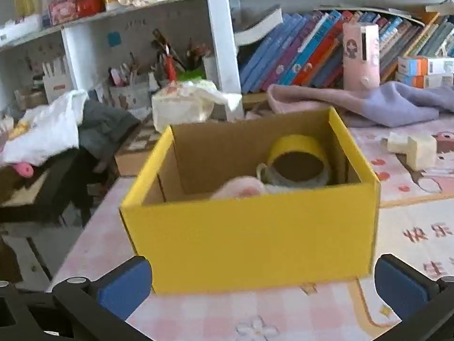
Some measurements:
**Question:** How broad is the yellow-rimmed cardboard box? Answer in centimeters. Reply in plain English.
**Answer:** 23.5 centimeters or so.

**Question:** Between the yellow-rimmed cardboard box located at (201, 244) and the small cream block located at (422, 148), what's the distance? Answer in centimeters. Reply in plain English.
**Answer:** 37.8 centimeters

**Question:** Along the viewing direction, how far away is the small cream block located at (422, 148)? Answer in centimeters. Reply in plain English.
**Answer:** Its depth is about 51.6 centimeters.

